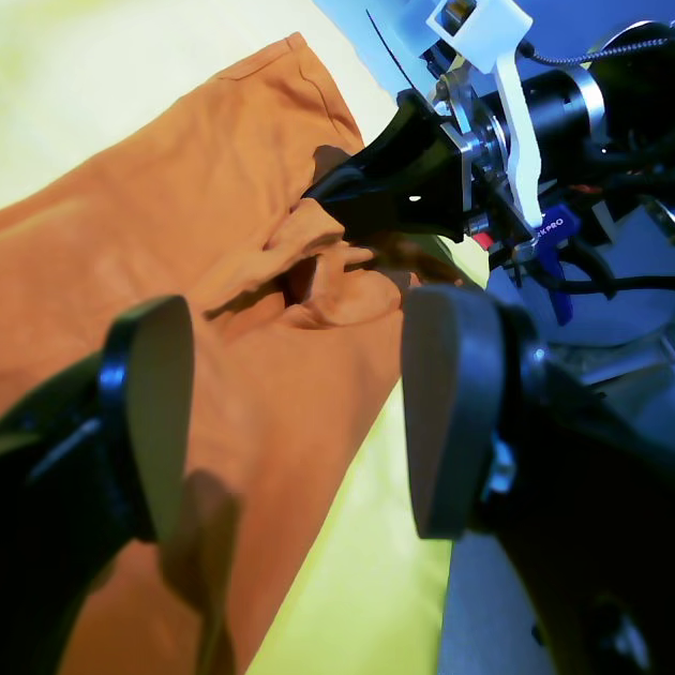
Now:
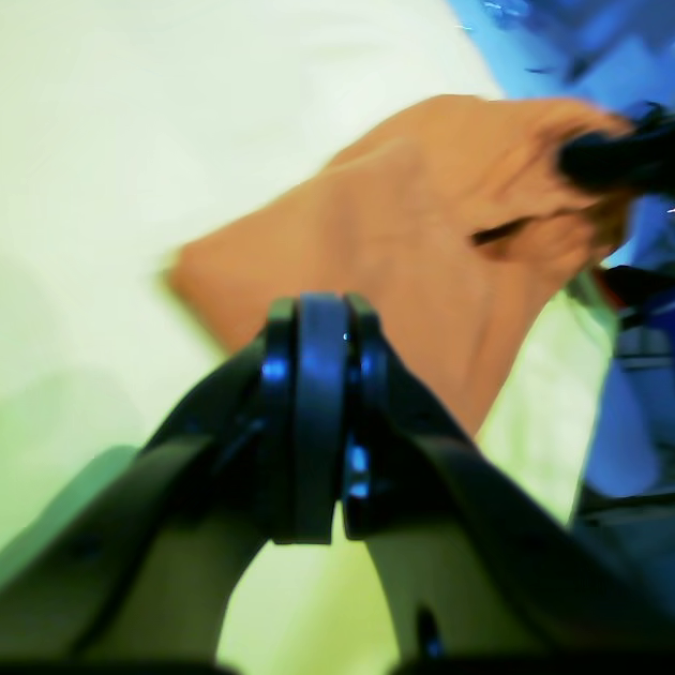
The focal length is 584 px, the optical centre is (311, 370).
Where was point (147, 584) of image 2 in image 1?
on the gripper
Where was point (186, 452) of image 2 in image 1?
on the gripper
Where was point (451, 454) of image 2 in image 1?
on the gripper
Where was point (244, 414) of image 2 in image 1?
on the gripper
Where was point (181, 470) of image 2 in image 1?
on the gripper
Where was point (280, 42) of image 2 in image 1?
out of view
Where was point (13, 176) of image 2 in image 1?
out of view
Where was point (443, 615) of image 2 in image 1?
on the gripper
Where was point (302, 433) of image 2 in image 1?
moved
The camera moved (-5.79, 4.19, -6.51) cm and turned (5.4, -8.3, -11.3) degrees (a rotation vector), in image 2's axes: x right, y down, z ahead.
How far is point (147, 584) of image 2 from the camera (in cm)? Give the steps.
Match in image 1: it moves with the camera, so can't triangulate
Depth by eye ≈ 6.3 cm
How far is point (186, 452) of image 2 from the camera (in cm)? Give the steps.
Match in image 1: it moves with the camera, so can't triangulate
Depth by eye ≈ 8.2 cm
